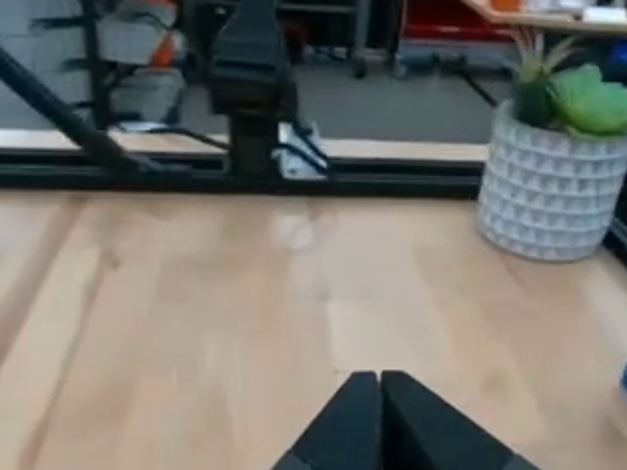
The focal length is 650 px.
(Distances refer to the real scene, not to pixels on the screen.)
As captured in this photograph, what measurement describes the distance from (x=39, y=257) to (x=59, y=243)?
0.03m

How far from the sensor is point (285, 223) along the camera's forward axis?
2.177 feet

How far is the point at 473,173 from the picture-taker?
0.77m

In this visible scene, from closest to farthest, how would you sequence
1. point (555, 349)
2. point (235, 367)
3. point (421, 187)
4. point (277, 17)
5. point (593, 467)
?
point (593, 467) < point (235, 367) < point (555, 349) < point (277, 17) < point (421, 187)

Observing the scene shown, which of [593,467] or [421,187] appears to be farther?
[421,187]

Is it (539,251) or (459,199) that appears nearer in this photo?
(539,251)

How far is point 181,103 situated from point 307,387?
299.4 centimetres

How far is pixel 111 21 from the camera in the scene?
2723mm

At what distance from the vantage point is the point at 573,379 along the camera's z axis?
46.8 cm

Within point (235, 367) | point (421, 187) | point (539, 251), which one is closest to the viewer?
point (235, 367)

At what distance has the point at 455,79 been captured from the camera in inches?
169.10

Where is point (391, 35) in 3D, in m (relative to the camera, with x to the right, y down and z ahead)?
(0.486, -1.243, 4.154)

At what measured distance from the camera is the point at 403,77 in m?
4.29

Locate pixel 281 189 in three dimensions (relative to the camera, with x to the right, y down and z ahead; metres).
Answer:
(-0.036, -0.049, 0.718)

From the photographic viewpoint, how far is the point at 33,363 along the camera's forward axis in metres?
0.45

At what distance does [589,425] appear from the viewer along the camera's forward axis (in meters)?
0.43

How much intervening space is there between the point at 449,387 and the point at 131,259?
0.30m

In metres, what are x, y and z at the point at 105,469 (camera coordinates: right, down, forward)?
(-0.122, 0.137, 0.368)

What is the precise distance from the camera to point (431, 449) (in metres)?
0.07

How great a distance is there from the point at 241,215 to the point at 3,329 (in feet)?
0.88

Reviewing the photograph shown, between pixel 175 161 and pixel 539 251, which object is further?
pixel 175 161

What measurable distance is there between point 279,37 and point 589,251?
14.71 inches

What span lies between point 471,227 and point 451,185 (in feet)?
0.24
